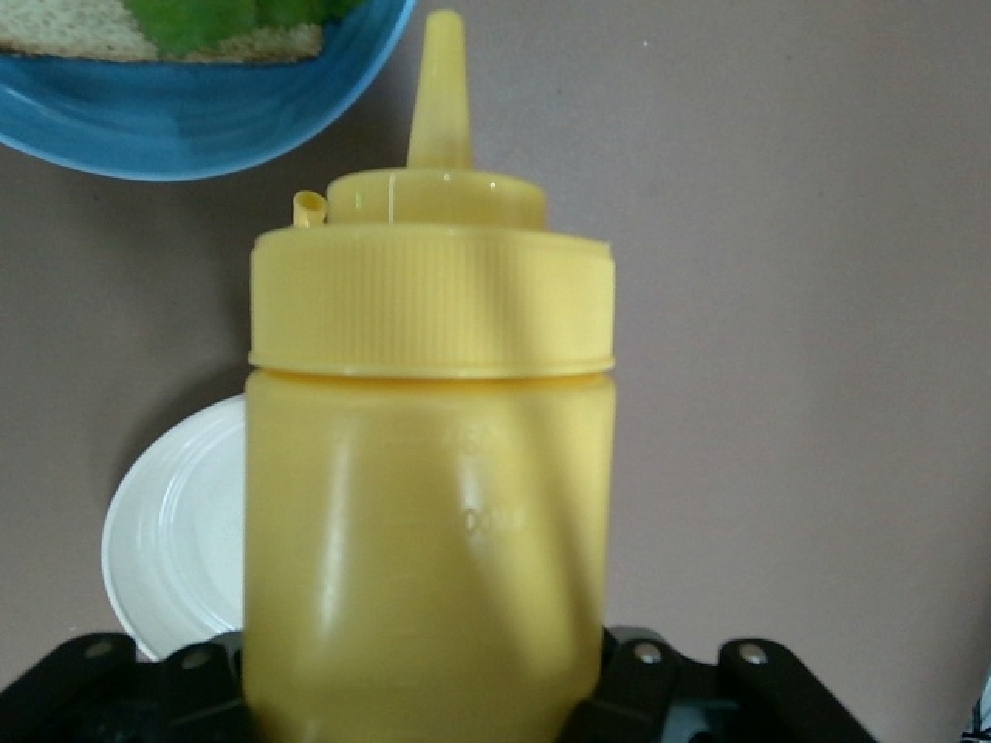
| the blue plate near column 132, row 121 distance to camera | 8.6 inches |
